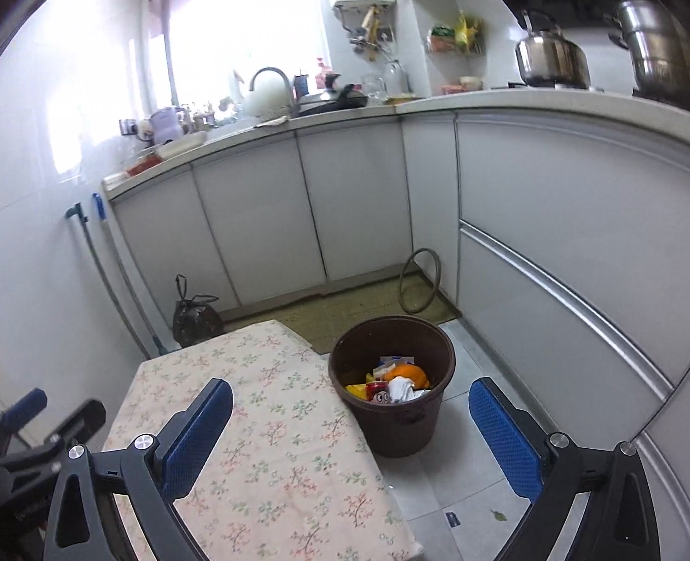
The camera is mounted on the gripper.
**Question:** Depth of the tied black bag seen at (195, 318) from the viewer?
**Answer:** 98.6 centimeters.

**Question:** How long would a straight line from the bin seen at (392, 407) to the tied black bag seen at (195, 318) be?
**Answer:** 85.1 centimeters.

**Question:** What is the distance between the camera and the bin seen at (392, 407)?
**Answer:** 44.8 centimeters.

**Question:** Next, the distance between point (143, 114) and the table seen at (266, 417).
**Answer:** 173.0 centimeters.

**Question:** What's the distance to the table seen at (266, 417) from the camera position?
**Answer:** 49.7 centimeters.

**Question:** Given 30 centimeters, is point (276, 375) nearer the camera than that? Write 1 for yes and 0 for no.
**Answer:** 0

**Question:** Depth-wise, which is further back, point (426, 460) or point (325, 94)?
**Answer:** Point (325, 94).

**Question:** Point (325, 331) — depth?
**Answer:** 109.7 centimeters.

